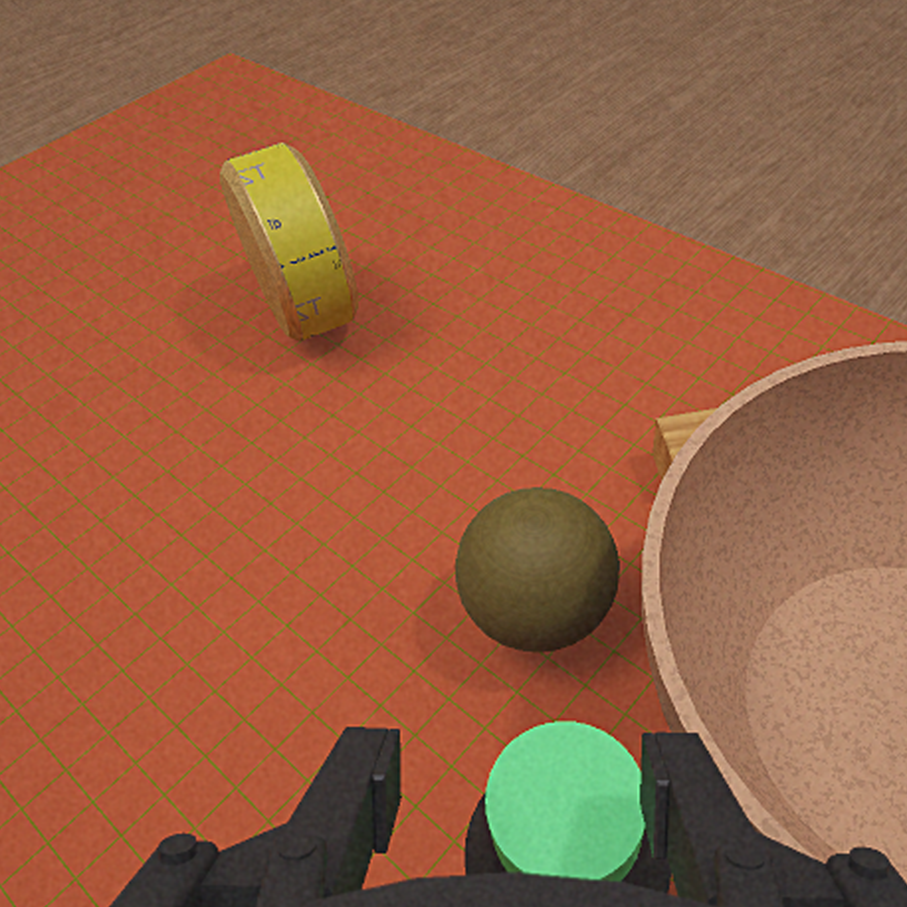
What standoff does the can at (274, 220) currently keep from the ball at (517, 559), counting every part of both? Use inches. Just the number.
5.4
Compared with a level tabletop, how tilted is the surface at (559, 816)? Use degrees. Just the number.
0
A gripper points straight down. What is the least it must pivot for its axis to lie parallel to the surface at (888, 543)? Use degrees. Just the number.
43
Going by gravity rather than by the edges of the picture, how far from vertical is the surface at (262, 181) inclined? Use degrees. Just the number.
75
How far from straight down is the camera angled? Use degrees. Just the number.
42
